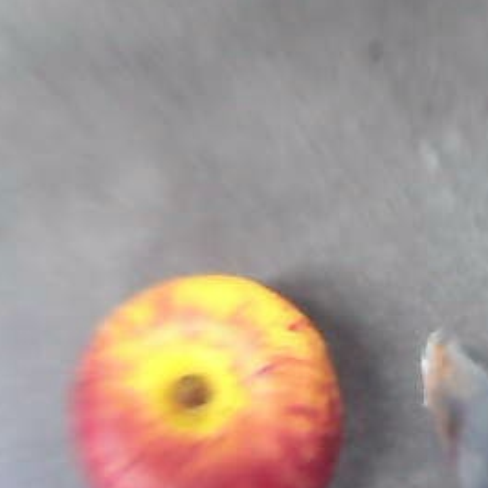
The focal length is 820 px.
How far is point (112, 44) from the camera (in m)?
0.30
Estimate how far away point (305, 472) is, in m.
0.19
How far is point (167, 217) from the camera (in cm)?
27.3
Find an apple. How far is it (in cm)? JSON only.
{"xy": [204, 391], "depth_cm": 19.3}
